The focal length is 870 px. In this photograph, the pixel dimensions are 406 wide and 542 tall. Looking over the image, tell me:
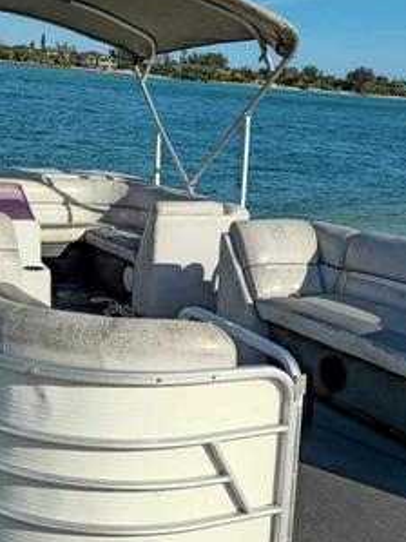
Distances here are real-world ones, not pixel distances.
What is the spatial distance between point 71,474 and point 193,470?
1.29 ft

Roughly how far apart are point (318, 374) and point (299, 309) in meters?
0.39

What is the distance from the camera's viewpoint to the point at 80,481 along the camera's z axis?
2.75 m

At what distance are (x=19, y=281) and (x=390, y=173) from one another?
27175mm

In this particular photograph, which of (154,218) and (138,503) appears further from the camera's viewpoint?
(154,218)

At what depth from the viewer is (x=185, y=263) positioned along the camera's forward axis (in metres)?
6.51

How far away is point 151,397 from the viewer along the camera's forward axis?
270cm

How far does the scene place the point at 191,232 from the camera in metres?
6.47

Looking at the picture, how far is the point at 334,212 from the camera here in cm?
1984

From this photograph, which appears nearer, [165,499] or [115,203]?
[165,499]

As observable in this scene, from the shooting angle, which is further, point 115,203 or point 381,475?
point 115,203

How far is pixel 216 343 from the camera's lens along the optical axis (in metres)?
2.83

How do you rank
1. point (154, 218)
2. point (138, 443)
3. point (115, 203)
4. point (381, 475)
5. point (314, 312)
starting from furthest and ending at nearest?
point (115, 203) > point (154, 218) > point (314, 312) > point (381, 475) > point (138, 443)

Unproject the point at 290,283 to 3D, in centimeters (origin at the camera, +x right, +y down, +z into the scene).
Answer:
(55, 8, 539)

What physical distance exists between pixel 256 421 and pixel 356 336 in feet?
5.65

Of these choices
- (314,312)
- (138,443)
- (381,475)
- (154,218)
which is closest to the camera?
(138,443)

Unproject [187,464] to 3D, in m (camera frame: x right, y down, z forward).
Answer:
(-0.05, 0.63, 2.81)

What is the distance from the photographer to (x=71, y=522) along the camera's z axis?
2.80 meters

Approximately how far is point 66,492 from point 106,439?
0.23 m

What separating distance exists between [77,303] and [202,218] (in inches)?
61.8

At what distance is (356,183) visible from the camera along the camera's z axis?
2643 cm

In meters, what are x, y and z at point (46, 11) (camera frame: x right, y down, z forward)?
(-1.43, -2.36, 7.95)

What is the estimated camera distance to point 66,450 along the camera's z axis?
9.06 ft
